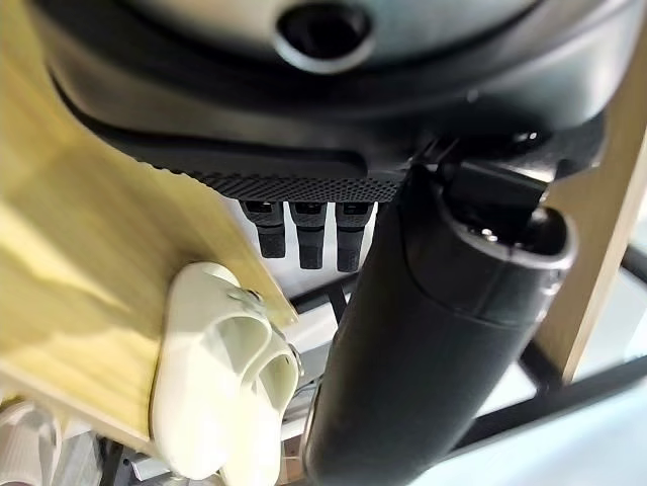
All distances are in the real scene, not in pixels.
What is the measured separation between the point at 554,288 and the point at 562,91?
0.099ft

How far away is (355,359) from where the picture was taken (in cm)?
7.3

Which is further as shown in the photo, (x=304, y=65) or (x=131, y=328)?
(x=131, y=328)

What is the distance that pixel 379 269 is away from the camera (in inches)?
2.44

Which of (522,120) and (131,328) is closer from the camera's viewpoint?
(522,120)

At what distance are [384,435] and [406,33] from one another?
84 millimetres

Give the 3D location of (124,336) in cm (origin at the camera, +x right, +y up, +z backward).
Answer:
(-12.6, -4.9, -18.4)

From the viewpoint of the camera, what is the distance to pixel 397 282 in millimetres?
59

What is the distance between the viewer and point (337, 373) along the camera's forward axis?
8.1cm

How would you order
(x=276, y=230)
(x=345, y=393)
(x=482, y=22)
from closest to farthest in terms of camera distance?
(x=482, y=22), (x=345, y=393), (x=276, y=230)

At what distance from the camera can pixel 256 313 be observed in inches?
8.86

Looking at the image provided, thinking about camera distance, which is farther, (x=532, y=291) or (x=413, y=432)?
(x=413, y=432)

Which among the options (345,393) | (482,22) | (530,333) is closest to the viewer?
(482,22)

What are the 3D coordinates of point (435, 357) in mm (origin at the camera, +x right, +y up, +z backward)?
(19, -21, -61)

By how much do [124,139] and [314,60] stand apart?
0.037 metres

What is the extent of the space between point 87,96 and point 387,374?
0.243 ft

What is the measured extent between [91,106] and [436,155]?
5.7 centimetres

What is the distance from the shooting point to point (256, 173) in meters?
0.064

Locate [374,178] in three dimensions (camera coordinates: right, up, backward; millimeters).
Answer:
(8, 17, -68)

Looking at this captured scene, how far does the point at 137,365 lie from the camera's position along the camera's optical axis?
0.186 m

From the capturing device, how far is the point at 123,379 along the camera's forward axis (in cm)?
17.5

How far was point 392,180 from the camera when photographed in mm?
70
